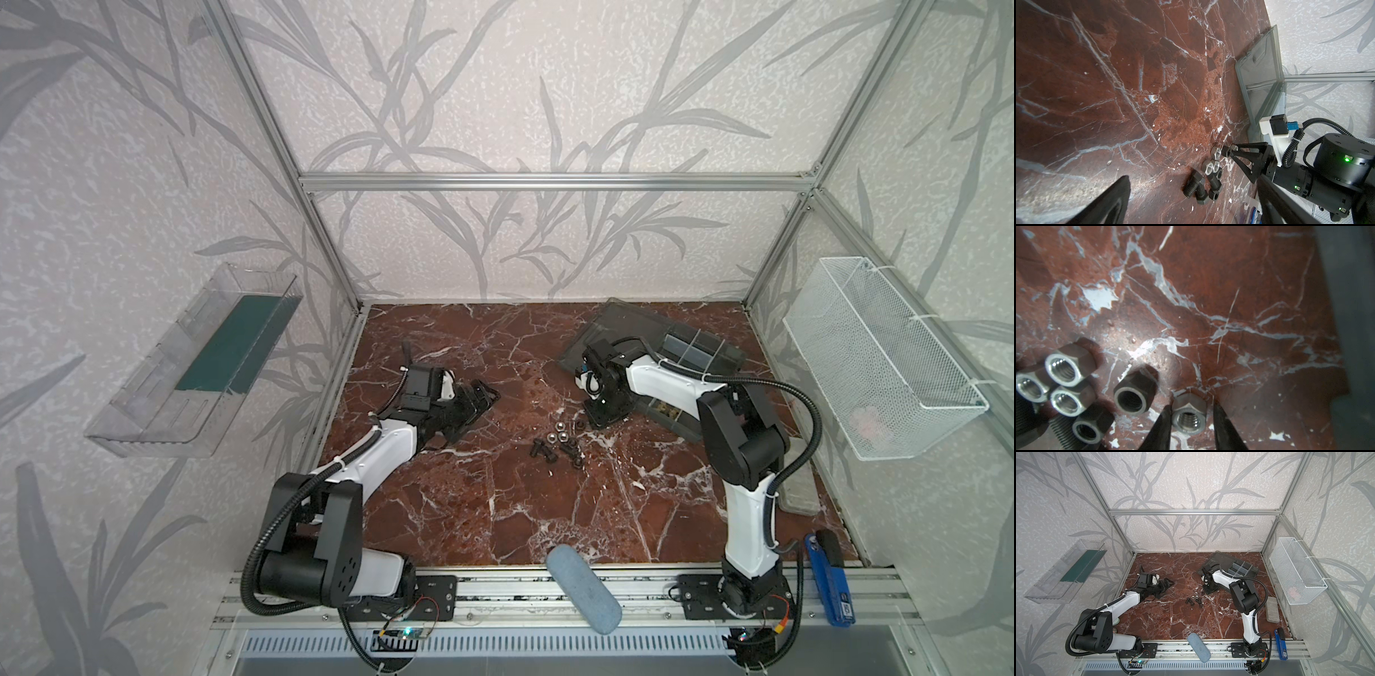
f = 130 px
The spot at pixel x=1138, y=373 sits 9.0 cm from the camera.
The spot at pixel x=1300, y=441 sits 9.7 cm from the camera.
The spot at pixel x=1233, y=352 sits 8.0 cm from the camera.
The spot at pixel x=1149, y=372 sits 9.1 cm from the camera.
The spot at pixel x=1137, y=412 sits 8.5 cm from the camera.
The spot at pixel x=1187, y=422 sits 9.1 cm from the camera.
